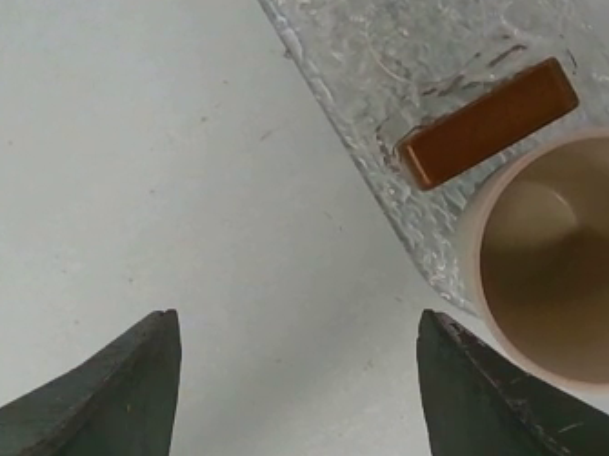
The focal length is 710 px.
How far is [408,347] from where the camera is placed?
32.1 centimetres

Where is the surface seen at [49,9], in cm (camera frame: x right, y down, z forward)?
(-11.5, -9.9, 32.3)

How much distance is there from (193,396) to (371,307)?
3.66 inches

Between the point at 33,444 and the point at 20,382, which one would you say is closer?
the point at 33,444

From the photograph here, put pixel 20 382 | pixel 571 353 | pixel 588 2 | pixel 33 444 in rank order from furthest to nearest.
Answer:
pixel 20 382, pixel 588 2, pixel 571 353, pixel 33 444

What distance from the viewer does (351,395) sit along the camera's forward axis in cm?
32.5

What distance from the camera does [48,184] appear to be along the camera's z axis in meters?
0.328

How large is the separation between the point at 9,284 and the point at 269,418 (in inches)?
5.41

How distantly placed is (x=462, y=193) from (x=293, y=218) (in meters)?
0.075

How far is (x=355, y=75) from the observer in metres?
0.312

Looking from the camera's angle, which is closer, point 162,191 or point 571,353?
point 571,353

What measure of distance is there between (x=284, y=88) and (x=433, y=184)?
0.106 m

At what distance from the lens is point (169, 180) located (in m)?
0.324

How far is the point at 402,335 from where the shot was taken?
12.65 inches

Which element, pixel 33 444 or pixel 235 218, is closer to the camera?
pixel 33 444

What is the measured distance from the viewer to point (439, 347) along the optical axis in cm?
12.8

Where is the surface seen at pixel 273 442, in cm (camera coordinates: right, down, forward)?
(-1.4, 10.0, 32.9)

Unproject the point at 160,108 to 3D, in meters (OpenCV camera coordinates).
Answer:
(-0.065, -0.054, 0.322)

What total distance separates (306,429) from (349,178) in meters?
0.117

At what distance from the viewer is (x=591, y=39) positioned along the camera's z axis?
306 millimetres

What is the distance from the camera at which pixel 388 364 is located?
0.323 metres

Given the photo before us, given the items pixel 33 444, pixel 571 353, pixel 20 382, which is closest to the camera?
pixel 33 444

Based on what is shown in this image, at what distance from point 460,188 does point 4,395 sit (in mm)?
235
